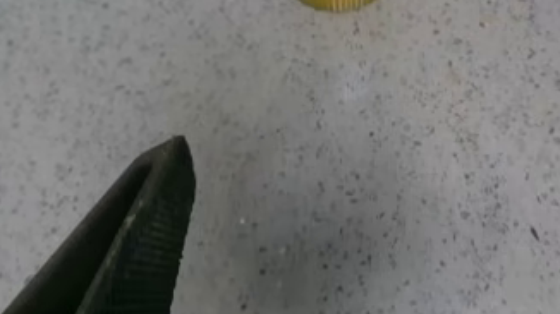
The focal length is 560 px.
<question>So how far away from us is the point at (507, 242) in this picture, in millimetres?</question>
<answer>278mm</answer>
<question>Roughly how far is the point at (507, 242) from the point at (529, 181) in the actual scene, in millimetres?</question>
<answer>37mm</answer>
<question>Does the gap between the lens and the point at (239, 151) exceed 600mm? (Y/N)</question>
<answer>N</answer>
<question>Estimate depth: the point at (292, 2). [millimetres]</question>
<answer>344mm</answer>
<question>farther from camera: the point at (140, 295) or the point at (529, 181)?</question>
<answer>the point at (529, 181)</answer>
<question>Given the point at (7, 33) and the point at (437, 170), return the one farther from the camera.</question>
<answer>the point at (7, 33)</answer>
